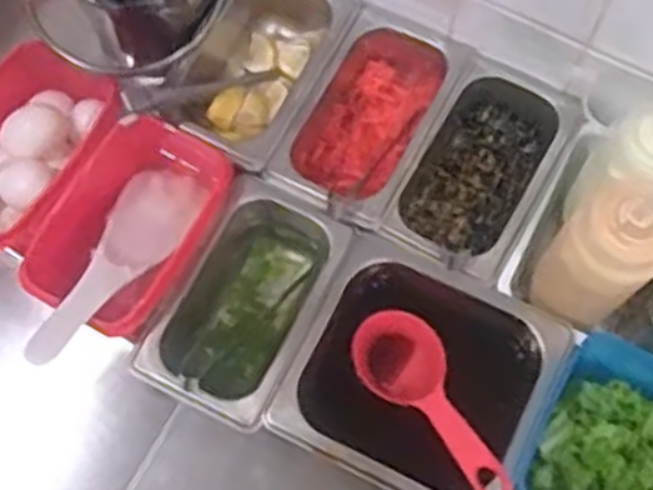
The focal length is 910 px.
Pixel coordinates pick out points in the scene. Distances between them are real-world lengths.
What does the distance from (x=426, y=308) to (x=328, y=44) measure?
23.3 centimetres

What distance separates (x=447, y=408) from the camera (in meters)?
0.655

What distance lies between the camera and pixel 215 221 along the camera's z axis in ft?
2.250

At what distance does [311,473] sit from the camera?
697 millimetres

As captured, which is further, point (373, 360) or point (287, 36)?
point (287, 36)

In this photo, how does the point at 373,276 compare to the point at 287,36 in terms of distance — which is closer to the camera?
the point at 373,276

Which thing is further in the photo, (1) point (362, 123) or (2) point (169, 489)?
(1) point (362, 123)

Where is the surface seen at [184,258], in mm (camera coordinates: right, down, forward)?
(-105, 10, 676)

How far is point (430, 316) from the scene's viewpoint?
0.682m

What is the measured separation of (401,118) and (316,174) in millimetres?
92

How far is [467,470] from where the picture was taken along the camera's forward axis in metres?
0.631

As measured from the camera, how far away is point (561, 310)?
0.691 m

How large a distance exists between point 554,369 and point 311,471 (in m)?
0.200

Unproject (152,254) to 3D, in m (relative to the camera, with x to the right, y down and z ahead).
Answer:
(-0.136, 0.007, 0.715)

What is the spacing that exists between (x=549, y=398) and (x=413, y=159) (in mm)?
210

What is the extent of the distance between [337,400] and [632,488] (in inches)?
8.56

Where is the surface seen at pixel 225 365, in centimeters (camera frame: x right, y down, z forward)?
(-7.7, 9.2, 69.6)

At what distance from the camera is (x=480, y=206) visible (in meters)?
0.768

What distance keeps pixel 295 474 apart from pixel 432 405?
124 mm

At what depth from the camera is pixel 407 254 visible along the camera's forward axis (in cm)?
68.4

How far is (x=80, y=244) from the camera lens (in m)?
0.713
